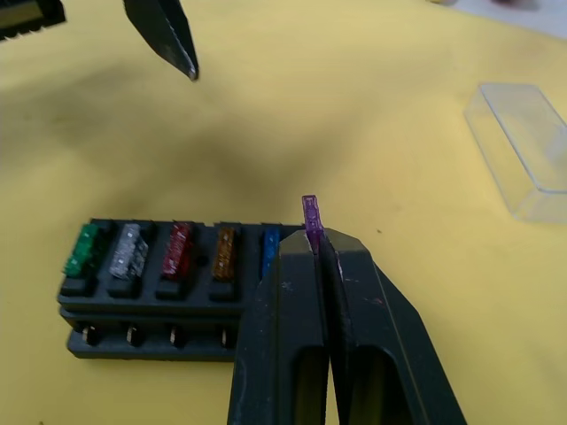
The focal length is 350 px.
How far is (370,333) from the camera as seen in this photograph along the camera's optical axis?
6.1 centimetres

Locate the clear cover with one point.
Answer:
(523, 146)

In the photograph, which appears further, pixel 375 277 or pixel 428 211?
pixel 428 211

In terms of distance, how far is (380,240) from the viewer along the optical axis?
17.6 cm

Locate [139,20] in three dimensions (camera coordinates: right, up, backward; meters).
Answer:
(-0.060, 0.078, -0.144)

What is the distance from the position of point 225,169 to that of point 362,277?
144mm

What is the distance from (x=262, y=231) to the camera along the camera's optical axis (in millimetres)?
139

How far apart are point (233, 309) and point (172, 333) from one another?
1.05 inches

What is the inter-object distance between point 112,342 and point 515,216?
0.671 feet

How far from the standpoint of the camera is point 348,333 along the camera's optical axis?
0.201 ft

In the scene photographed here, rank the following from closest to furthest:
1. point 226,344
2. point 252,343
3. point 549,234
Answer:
point 252,343
point 226,344
point 549,234

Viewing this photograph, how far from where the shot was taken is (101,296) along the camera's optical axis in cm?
11.6

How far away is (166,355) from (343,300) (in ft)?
0.296

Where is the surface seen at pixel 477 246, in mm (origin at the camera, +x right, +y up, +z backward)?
(99, -20, -176)

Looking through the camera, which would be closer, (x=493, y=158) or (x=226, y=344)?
(x=226, y=344)

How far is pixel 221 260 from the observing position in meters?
0.124

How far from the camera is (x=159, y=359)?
13.1cm

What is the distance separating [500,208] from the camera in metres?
0.193
